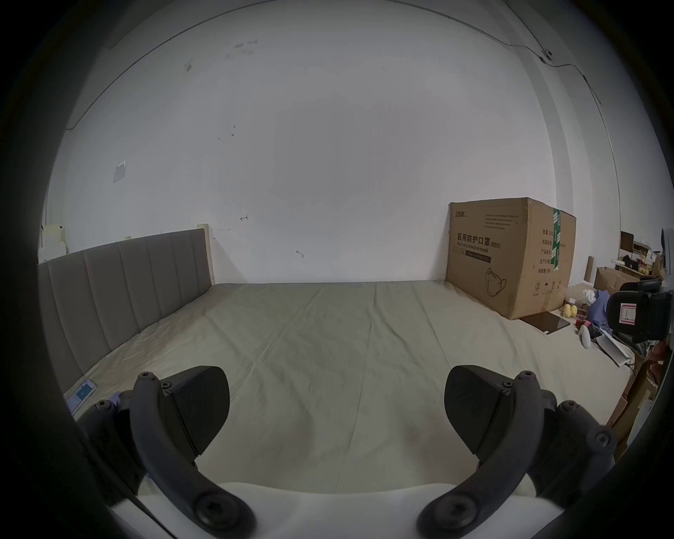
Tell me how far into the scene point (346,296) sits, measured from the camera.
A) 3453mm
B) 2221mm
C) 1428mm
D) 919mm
D
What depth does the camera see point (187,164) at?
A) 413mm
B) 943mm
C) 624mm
B
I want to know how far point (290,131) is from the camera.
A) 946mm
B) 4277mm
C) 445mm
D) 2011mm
A
